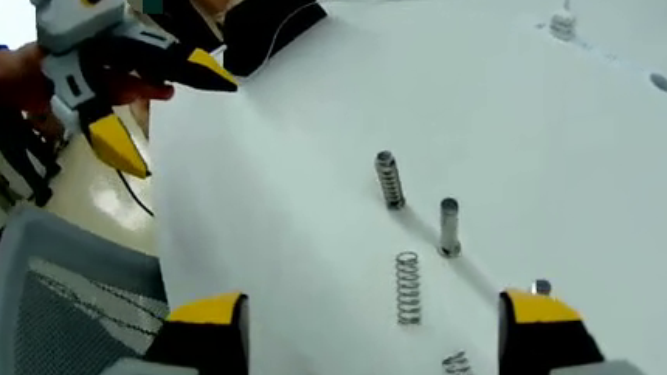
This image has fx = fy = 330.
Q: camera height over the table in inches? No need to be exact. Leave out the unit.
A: 9
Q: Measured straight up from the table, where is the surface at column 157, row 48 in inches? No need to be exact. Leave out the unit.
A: 7
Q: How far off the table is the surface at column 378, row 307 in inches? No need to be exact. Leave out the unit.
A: 0
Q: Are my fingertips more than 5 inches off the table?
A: No.
